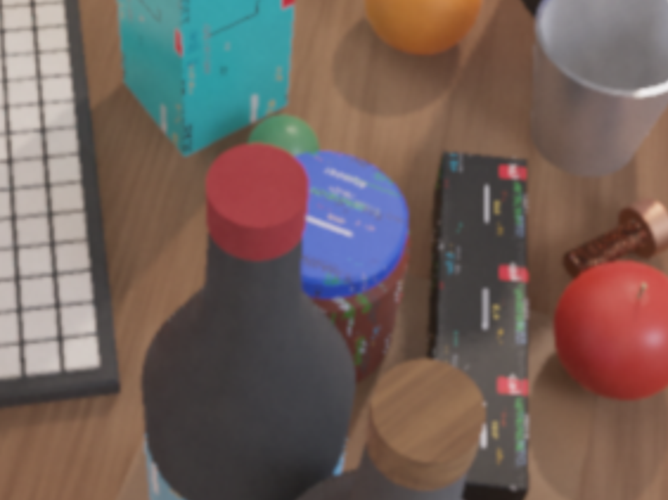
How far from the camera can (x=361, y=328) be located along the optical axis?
661 mm

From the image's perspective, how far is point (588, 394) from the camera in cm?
72.2

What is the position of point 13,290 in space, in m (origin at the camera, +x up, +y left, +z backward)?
(-0.020, 0.163, -0.713)

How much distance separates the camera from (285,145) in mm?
751

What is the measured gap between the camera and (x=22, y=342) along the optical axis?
700mm

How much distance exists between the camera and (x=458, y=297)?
70.2 cm

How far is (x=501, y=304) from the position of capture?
70.2 cm

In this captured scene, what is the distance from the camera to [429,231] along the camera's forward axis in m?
0.773

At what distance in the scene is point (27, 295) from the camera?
0.712 meters

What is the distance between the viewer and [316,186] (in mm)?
655
